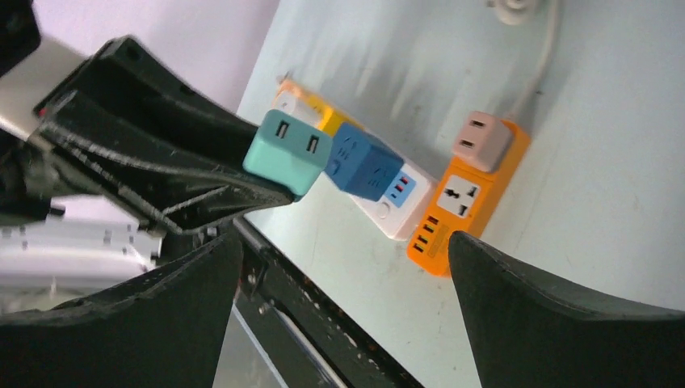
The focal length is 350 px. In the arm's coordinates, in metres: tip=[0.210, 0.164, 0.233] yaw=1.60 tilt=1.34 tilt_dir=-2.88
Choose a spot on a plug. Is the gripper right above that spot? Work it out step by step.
Plug: pixel (288, 153)
Going straight down, the gripper lands at: (527, 279)
Error right in the image ≈ -0.032 m
Error up in the image ≈ 0.048 m
Image right, in the arm's axes = (cos(yaw), sin(yaw)) = (cos(1.60), sin(1.60)) = (-0.029, 1.000)
Image up, in the arm's axes = (-sin(yaw), cos(yaw)) = (-1.000, -0.029)
Move = error right × image right + error up × image up = -0.032 × (-0.029, 1.000) + 0.048 × (-1.000, -0.029) = (-0.047, -0.033) m
Target = tip + move = (0.210, 0.164) + (-0.047, -0.033) = (0.163, 0.131) m
Length of the move = √((-0.047)² + (-0.033)²) = 0.057 m
Lined up (within 0.02 m)? 0.057 ≥ 0.02, so no
